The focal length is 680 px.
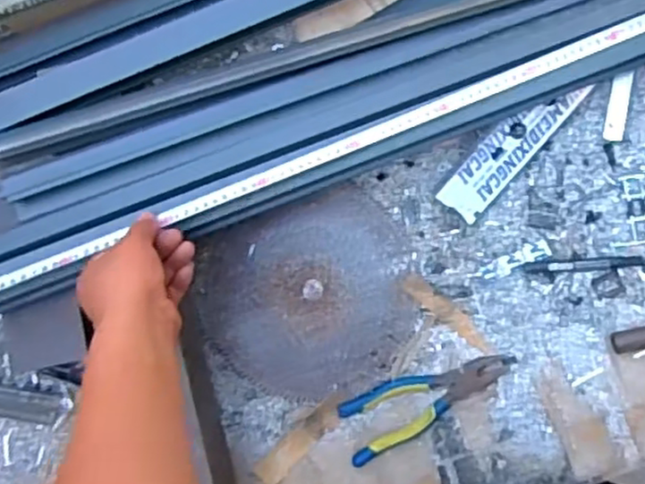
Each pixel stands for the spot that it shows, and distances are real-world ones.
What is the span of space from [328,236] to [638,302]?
351 millimetres

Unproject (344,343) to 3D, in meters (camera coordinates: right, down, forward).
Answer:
(0.030, 0.111, 0.764)

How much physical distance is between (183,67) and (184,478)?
19.19 inches

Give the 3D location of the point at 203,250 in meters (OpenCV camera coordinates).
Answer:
(-0.132, 0.008, 0.799)

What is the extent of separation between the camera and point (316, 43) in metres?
0.770

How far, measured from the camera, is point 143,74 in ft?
2.585

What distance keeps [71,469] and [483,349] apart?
0.447 meters

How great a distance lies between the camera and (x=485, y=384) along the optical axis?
739 millimetres

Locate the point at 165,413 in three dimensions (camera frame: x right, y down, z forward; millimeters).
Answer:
(-107, 120, 502)

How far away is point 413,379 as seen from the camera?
0.746 m

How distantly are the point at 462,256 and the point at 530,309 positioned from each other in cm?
9.4

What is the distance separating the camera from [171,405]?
0.510 metres

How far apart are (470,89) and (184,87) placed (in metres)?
0.327

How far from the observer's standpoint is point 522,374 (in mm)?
734

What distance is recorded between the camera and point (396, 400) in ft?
2.464

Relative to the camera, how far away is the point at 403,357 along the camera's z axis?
755mm

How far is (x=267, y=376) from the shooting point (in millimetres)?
777

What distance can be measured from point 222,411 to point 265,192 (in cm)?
26.6
